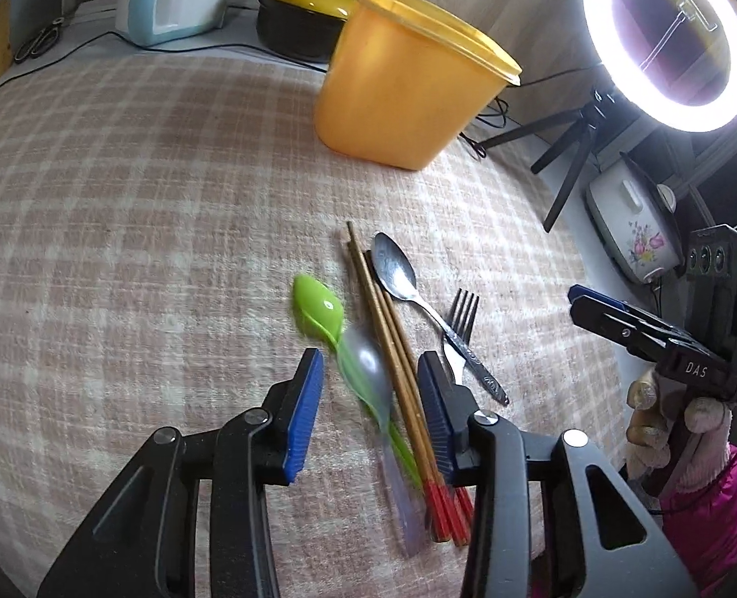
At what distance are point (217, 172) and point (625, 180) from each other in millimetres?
625

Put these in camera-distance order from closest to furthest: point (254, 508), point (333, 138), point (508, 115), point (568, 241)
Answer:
point (254, 508) → point (333, 138) → point (568, 241) → point (508, 115)

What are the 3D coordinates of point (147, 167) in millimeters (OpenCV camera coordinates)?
(-159, -91, 166)

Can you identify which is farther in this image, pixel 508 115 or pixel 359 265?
pixel 508 115

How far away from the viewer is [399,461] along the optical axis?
168 mm

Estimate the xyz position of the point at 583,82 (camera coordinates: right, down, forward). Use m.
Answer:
(0.473, -0.464, 0.428)

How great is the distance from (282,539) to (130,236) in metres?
0.195

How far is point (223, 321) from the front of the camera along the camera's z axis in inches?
6.26

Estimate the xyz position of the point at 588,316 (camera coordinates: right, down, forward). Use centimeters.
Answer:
(12.9, 1.2, 14.9)

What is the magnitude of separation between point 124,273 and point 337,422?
15.1cm

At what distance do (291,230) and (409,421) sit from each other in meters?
0.142

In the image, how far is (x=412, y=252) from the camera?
0.238 m

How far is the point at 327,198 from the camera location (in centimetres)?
22.3

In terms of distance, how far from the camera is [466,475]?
0.066m

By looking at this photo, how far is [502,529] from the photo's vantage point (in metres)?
0.042

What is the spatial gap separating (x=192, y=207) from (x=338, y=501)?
0.199 meters

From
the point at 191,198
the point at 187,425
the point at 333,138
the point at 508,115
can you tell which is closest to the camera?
the point at 187,425

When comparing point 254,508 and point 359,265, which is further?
point 359,265

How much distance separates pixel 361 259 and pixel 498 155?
33.0 cm

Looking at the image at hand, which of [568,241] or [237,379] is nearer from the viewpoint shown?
[237,379]

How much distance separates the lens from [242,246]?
0.180m

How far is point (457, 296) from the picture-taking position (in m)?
0.224

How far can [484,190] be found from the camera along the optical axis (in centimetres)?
32.7
